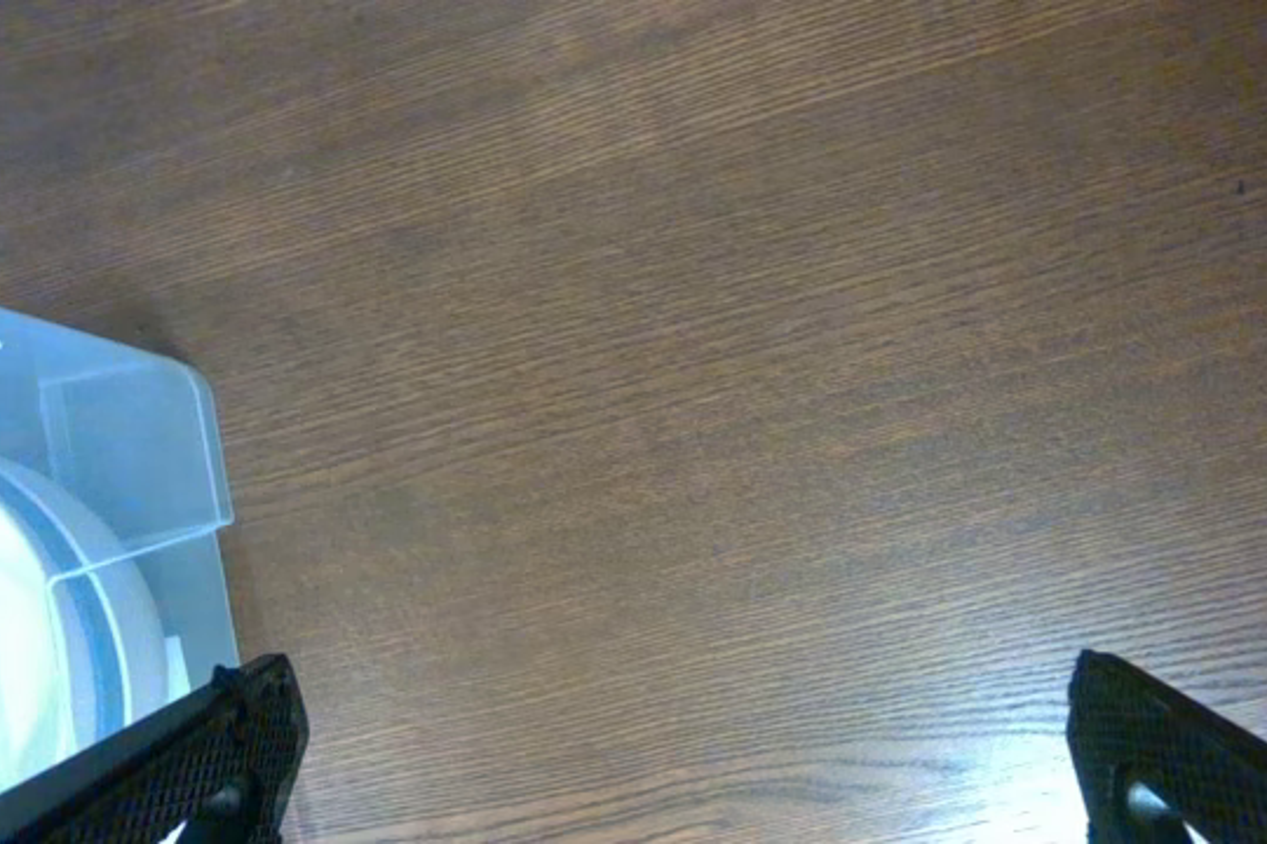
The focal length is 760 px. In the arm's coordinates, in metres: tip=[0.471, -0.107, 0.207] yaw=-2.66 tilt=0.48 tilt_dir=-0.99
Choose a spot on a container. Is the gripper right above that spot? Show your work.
Container: pixel (78, 502)
Going straight down, the gripper lands at: (697, 531)
Gap right in the image ~ -0.246 m
Gap up in the image ~ 0.010 m
Image right, in the arm's axes = (cos(yaw), sin(yaw)) = (cos(-2.66), sin(-2.66)) = (-0.886, -0.463)
Image up, in the arm's axes = (-sin(yaw), cos(yaw)) = (0.463, -0.886)
Move = gap right * image right + gap up * image up = -0.246 * (-0.886, -0.463) + 0.010 * (0.463, -0.886) = (0.223, 0.105) m
Goal = tip + move = (0.471, -0.107) + (0.223, 0.105) = (0.694, -0.002) m
Distance to move = sqrt(0.223**2 + 0.105**2) = 0.246 m
Lined up (within 0.02 m)? 0.246 >= 0.02, so no
